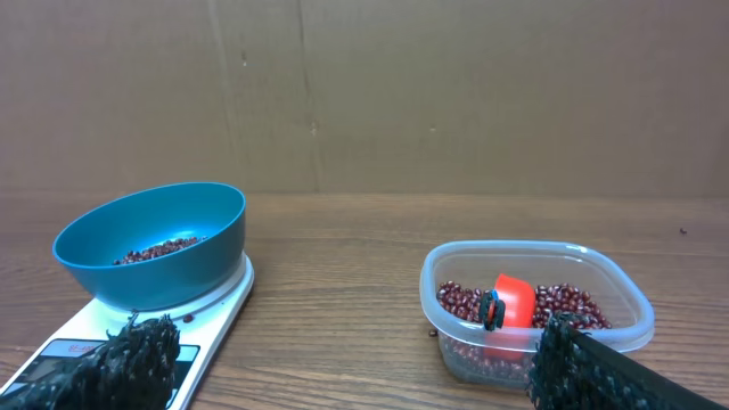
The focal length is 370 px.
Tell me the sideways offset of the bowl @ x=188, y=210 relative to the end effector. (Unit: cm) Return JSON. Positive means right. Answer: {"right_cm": -20.5}
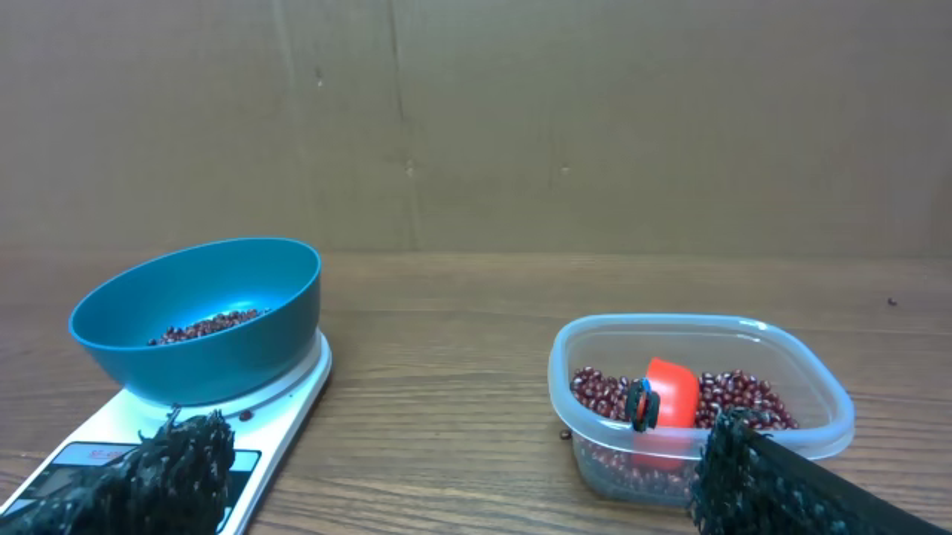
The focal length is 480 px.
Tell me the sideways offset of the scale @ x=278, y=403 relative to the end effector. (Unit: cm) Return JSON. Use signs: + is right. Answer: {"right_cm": -14.2}
